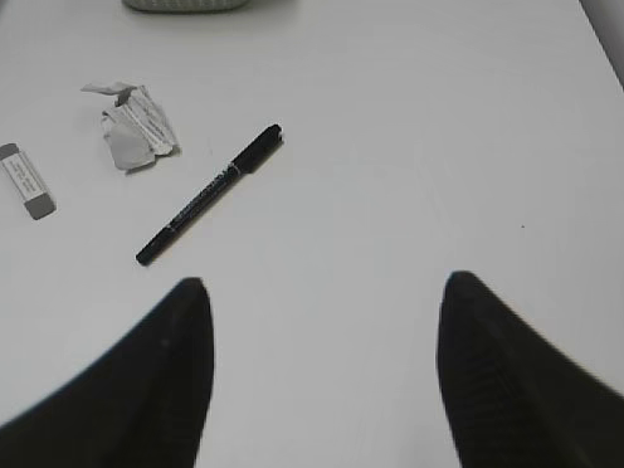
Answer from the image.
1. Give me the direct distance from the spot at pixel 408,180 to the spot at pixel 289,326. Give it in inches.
Somewhere around 5.3 in.
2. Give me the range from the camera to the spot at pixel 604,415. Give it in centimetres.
That's 7.4 cm.
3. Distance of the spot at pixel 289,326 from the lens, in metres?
The camera is 0.365 m from the spot at pixel 289,326.
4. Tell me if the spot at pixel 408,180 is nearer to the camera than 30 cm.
no
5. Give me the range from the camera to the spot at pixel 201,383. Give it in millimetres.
The spot at pixel 201,383 sits about 113 mm away.
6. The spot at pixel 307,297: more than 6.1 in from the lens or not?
yes
